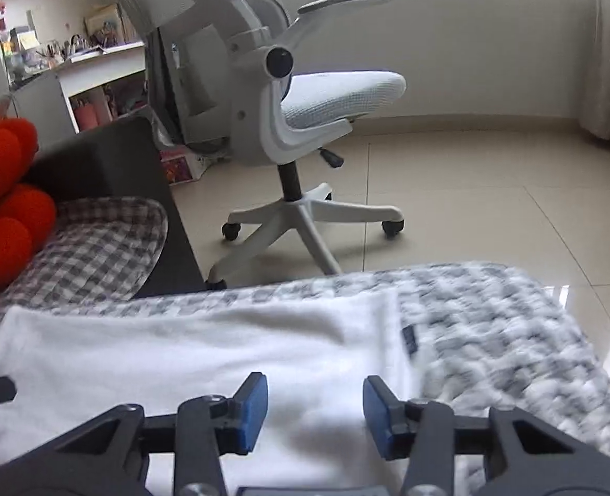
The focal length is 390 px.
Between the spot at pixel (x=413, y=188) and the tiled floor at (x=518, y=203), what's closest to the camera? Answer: the tiled floor at (x=518, y=203)
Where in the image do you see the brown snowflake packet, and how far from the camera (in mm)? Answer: I don't see the brown snowflake packet anywhere in the frame.
